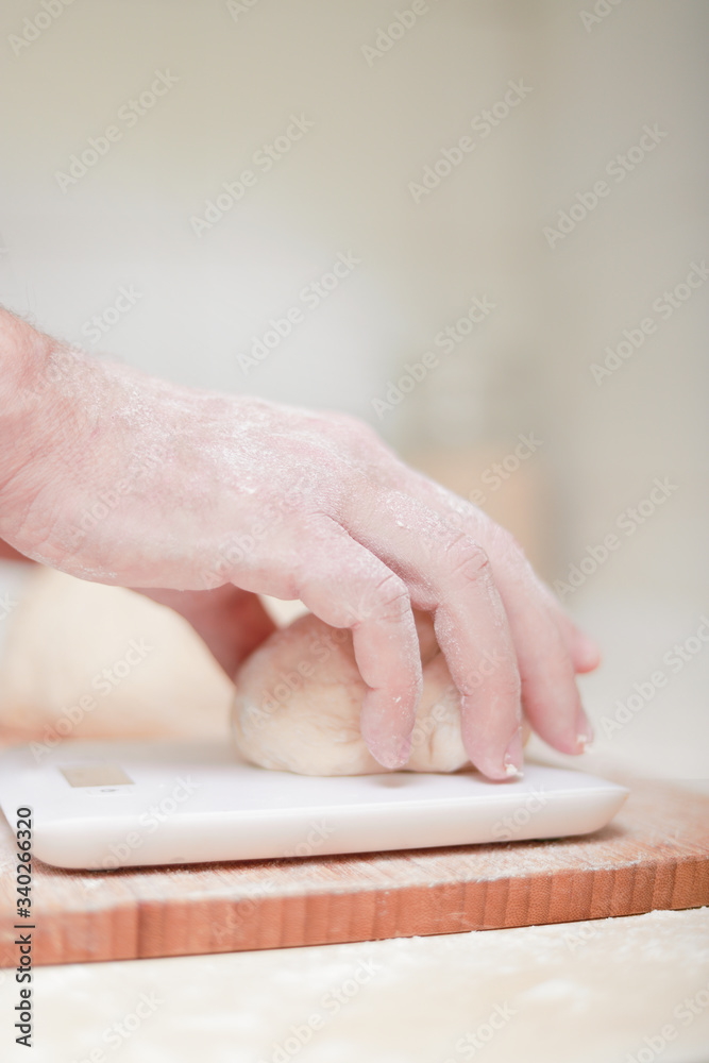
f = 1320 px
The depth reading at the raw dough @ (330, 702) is 43.6 cm.
